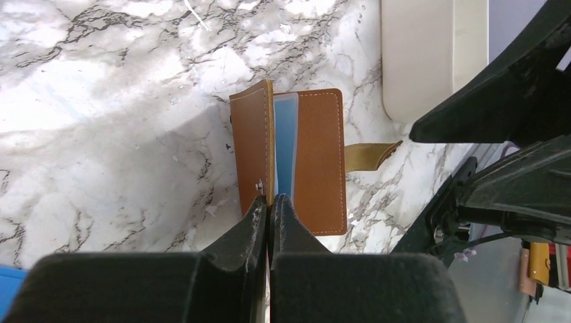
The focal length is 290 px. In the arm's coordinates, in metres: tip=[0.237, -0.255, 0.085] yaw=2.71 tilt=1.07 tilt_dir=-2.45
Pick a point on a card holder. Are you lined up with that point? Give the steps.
Card holder: pixel (306, 168)
Spot straight below the gripper: (212, 195)
Offset right in the image ≈ 0.046 m
Offset up in the image ≈ 0.019 m
Image right, in the arm's axes = (cos(yaw), sin(yaw)) = (cos(2.71), sin(2.71)) = (-0.908, 0.418)
Image up, in the arm's axes = (-sin(yaw), cos(yaw)) = (-0.418, -0.908)
Move = offset right × image right + offset up × image up = 0.046 × (-0.908, 0.418) + 0.019 × (-0.418, -0.908) = (-0.050, 0.002) m
Target = tip + move = (0.237, -0.255) + (-0.050, 0.002) = (0.187, -0.253) m
Length of the move = √((-0.050)² + 0.002²) = 0.050 m
Lined up (within 0.02 m)? 0.050 ≥ 0.02, so no
